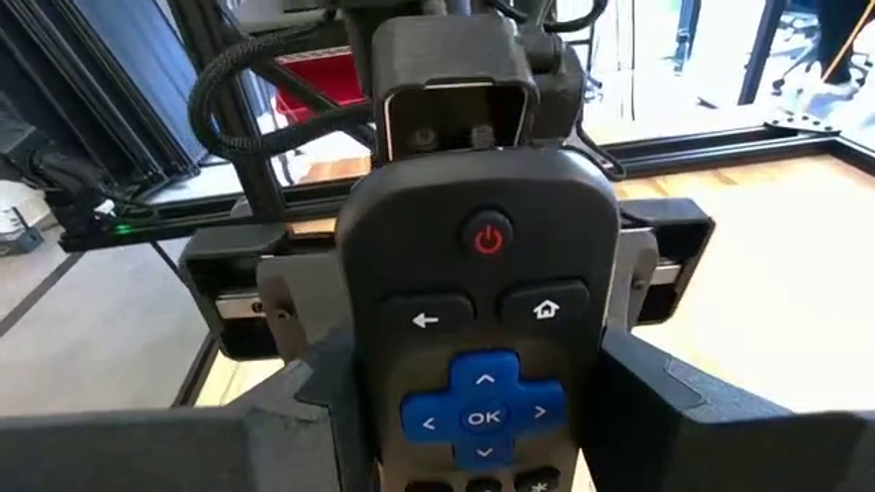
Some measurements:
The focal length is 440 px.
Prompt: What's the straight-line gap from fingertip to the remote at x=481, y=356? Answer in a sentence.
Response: The separation between the fingertips and the remote at x=481, y=356 measures 3.7 cm.

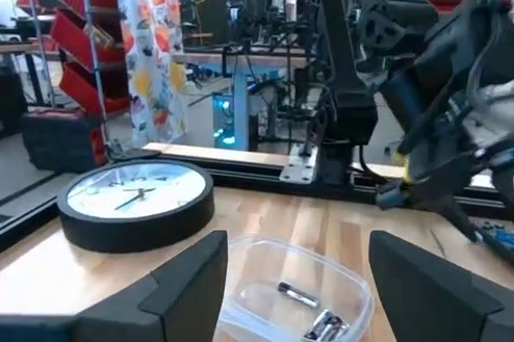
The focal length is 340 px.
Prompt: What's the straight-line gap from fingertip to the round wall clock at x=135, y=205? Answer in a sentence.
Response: The separation between the fingertips and the round wall clock at x=135, y=205 measures 37.5 cm.

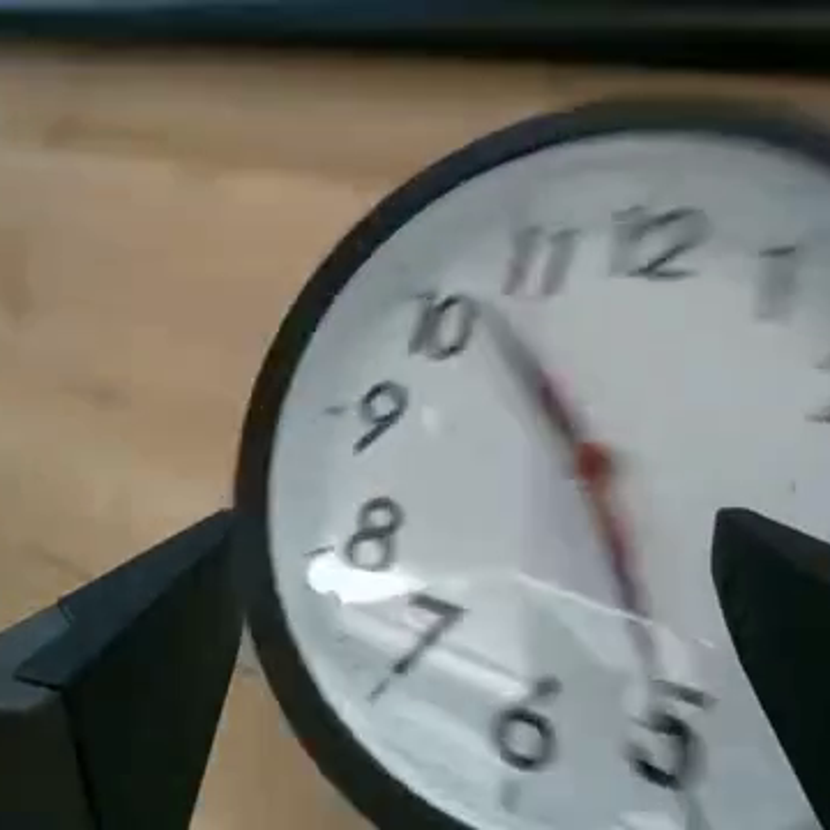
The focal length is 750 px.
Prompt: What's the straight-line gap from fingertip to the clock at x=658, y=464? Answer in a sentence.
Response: The separation between the fingertips and the clock at x=658, y=464 measures 10.1 cm.

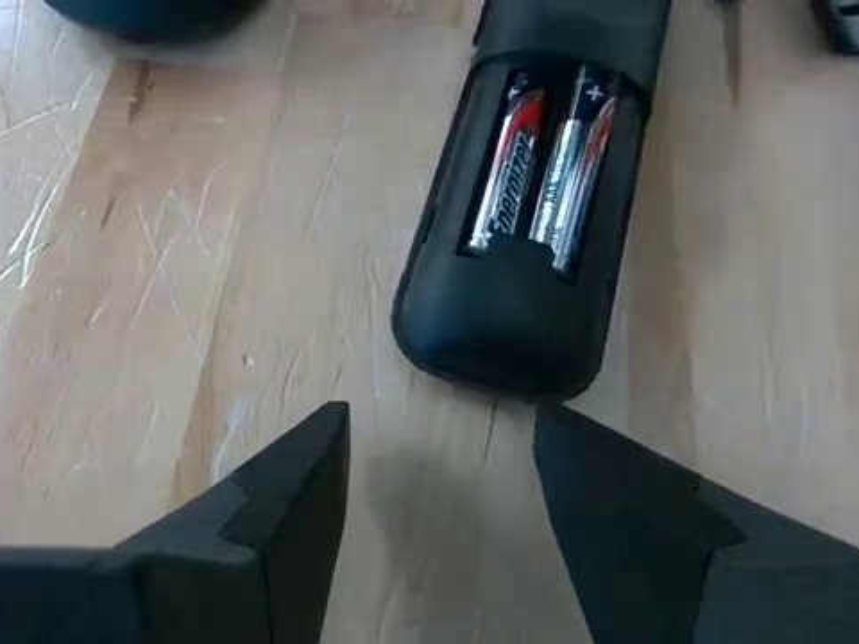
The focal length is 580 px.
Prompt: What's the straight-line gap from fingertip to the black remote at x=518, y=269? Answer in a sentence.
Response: The separation between the fingertips and the black remote at x=518, y=269 measures 3.4 cm.

